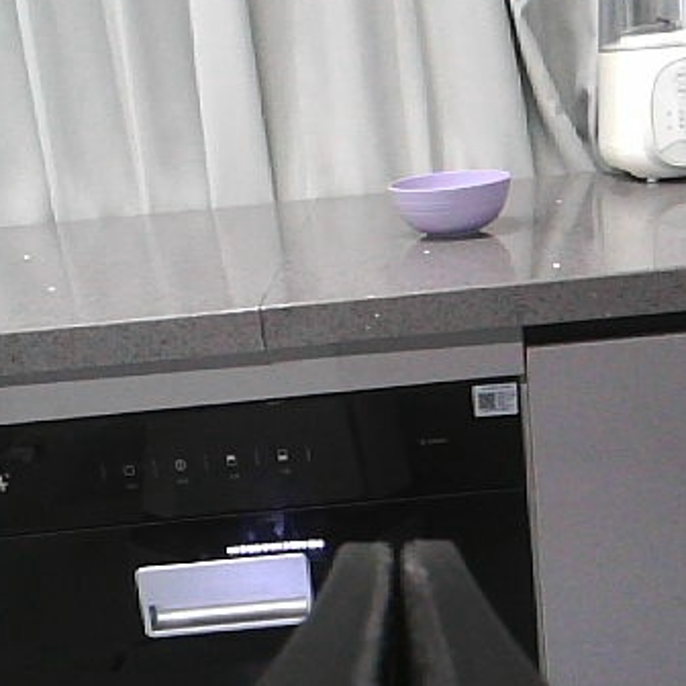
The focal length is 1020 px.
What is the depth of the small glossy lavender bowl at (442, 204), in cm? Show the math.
Physical span: about 11.4 cm
Endpoints: (396, 208), (504, 199)
Span in the image = sqrt((504 - 396)^2 + (208 - 199)^2) = 108 px
Distance = focal length * physical span / span in the image = 1020 * 11.4 / 108 = 107.7 cm
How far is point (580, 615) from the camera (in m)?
0.999
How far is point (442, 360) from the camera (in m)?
0.916
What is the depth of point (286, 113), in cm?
148.7
